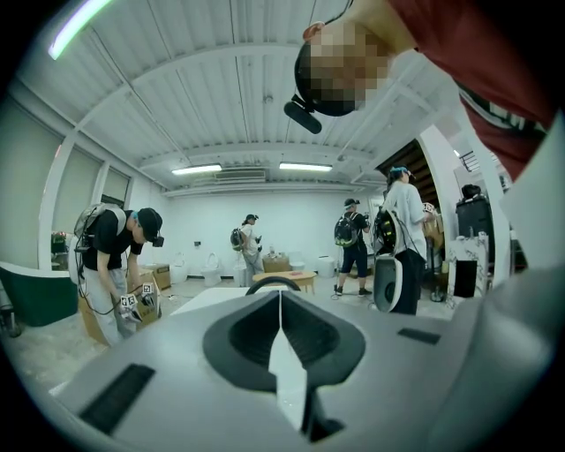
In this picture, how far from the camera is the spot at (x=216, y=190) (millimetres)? Looks like 3333 millimetres.
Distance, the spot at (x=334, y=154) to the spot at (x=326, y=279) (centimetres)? 290.6 centimetres
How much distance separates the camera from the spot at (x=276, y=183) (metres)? Approximately 3.530 metres.
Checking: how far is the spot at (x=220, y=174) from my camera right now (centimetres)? About 301.4 centimetres from the camera.
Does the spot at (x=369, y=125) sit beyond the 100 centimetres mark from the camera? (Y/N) Y.
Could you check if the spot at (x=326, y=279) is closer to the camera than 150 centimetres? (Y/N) N.
